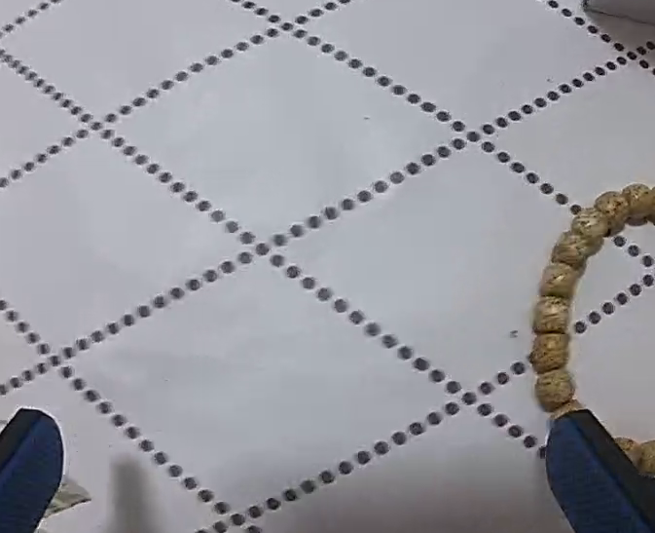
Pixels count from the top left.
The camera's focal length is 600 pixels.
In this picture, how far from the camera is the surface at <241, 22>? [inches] About 6.6 inches.
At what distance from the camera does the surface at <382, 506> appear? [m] About 0.135 meters from the camera.
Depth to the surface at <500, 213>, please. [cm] That's 15.0 centimeters.
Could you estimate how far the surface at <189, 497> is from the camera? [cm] Close to 13.7 centimeters.
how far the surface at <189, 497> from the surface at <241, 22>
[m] Roughly 0.133 meters in a straight line.
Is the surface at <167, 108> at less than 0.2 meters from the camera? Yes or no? yes
